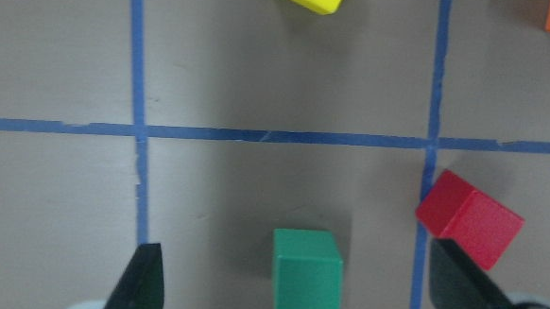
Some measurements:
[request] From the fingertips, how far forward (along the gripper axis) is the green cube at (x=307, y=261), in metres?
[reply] About 0.175m, forward only.
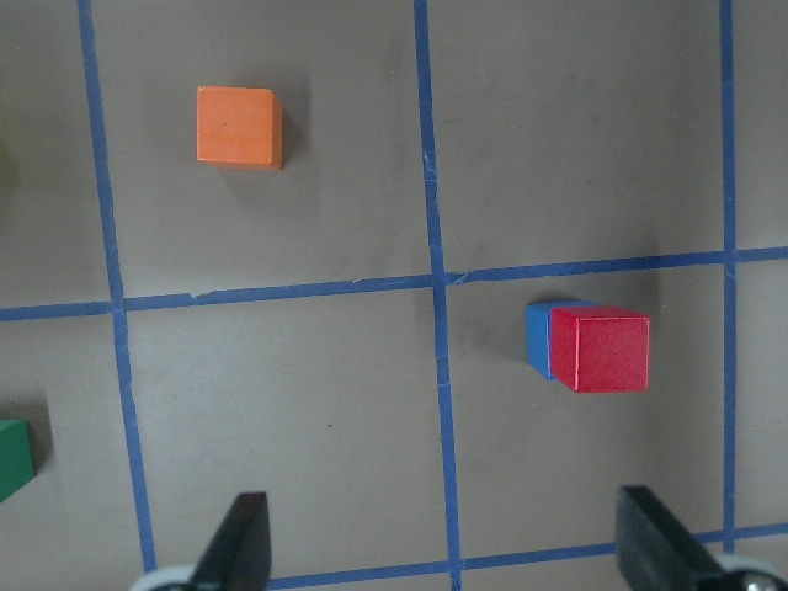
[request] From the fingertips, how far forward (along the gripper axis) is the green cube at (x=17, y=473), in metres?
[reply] About 0.253m, forward only.
